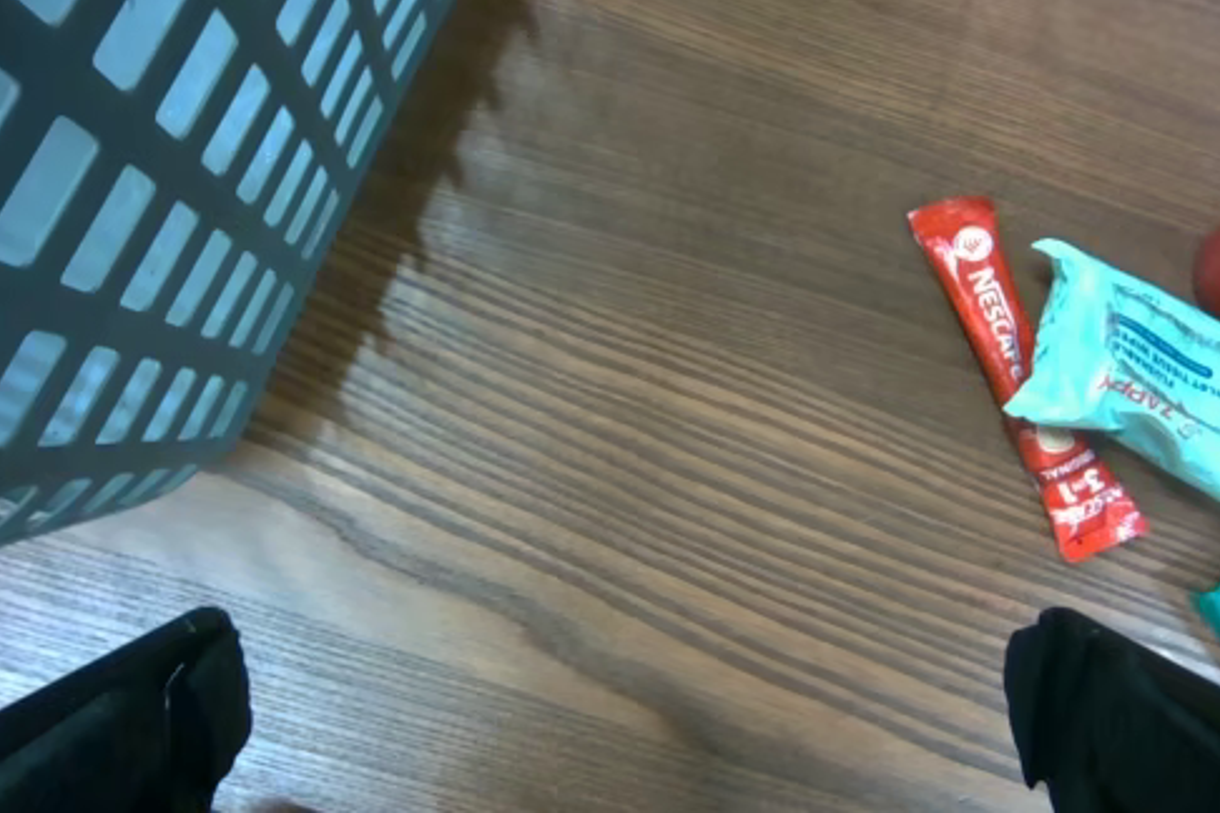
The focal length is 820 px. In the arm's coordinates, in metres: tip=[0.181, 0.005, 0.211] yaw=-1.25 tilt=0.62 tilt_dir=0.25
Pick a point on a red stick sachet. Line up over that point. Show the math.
Red stick sachet: pixel (1098, 520)
Going straight down, the gripper lands at: (606, 540)
Gap right in the image ≈ 0.194 m
Gap up in the image ≈ 0.009 m
Image right, in the arm's axes = (cos(yaw), sin(yaw)) = (cos(-1.25), sin(-1.25)) = (0.315, -0.949)
Image up, in the arm's axes = (-sin(yaw), cos(yaw)) = (0.949, 0.315)
Move = gap right · image right + gap up · image up = 0.194 · (0.315, -0.949) + 0.009 · (0.949, 0.315) = (0.070, -0.181) m
New position = tip + move = (0.181, 0.005) + (0.070, -0.181) = (0.251, -0.176) m
Distance to move = √(0.070² + (-0.181)²) = 0.194 m
Lined up to begin with (within 0.02 m)? 0.194 ≥ 0.02, so no
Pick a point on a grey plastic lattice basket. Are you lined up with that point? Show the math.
Grey plastic lattice basket: pixel (121, 71)
Going straight down, the gripper lands at: (606, 540)
Gap right in the image ≈ -0.096 m
Gap up in the image ≈ 0.096 m
Image right, in the arm's axes = (cos(yaw), sin(yaw)) = (cos(-1.25), sin(-1.25)) = (0.315, -0.949)
Image up, in the arm's axes = (-sin(yaw), cos(yaw)) = (0.949, 0.315)
Move = gap right · image right + gap up · image up = -0.096 · (0.315, -0.949) + 0.096 · (0.949, 0.315) = (0.061, 0.121) m
New position = tip + move = (0.181, 0.005) + (0.061, 0.121) = (0.242, 0.126) m
Distance to move = √(0.061² + 0.121²) = 0.136 m
Lined up (within 0.02 m)? 0.136 ≥ 0.02, so no
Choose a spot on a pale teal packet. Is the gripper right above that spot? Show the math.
Pale teal packet: pixel (1153, 375)
Going straight down, the gripper lands at: (606, 540)
Gap right in the image ≈ 0.205 m
Gap up in the image ≈ 0.064 m
Image right, in the arm's axes = (cos(yaw), sin(yaw)) = (cos(-1.25), sin(-1.25)) = (0.315, -0.949)
Image up, in the arm's axes = (-sin(yaw), cos(yaw)) = (0.949, 0.315)
Move = gap right · image right + gap up · image up = 0.205 · (0.315, -0.949) + 0.064 · (0.949, 0.315) = (0.125, -0.174) m
New position = tip + move = (0.181, 0.005) + (0.125, -0.174) = (0.306, -0.169) m
Distance to move = √(0.125² + (-0.174)²) = 0.214 m
Lined up (within 0.02 m)? 0.214 ≥ 0.02, so no
